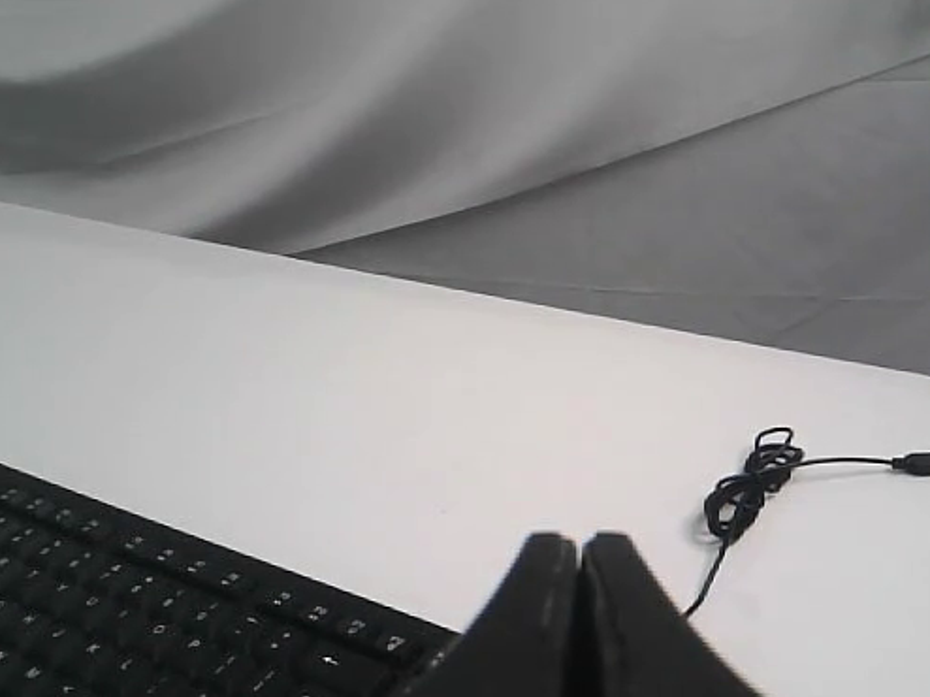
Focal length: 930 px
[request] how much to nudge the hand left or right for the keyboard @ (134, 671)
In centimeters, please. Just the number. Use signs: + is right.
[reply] -16.2
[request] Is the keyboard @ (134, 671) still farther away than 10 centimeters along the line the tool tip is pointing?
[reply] yes
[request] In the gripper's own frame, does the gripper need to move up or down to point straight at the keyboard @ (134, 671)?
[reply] down
